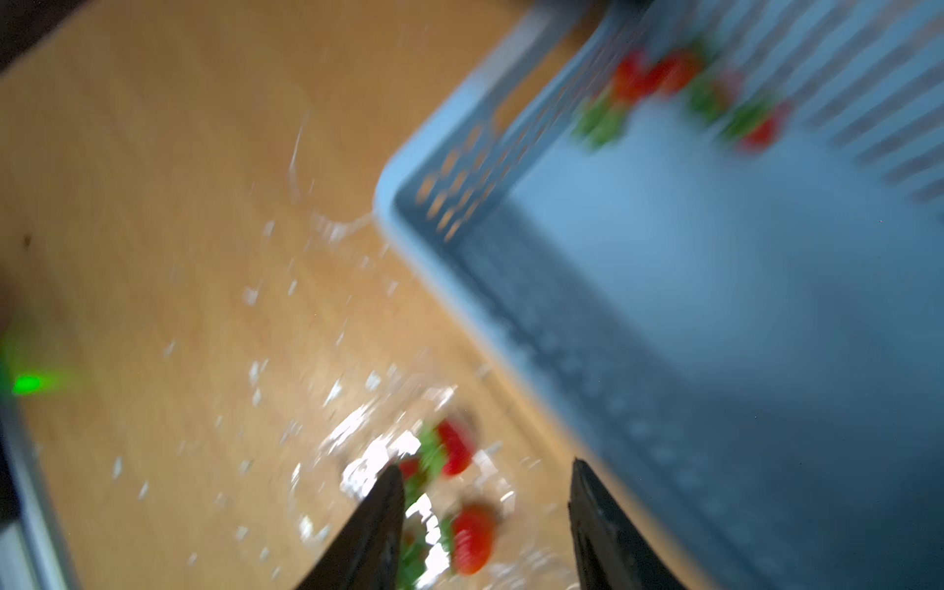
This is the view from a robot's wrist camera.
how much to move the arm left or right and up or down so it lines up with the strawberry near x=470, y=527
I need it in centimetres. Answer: Left by 0.3cm / down by 9.6cm.
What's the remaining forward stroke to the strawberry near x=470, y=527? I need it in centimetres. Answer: About 4.4cm.
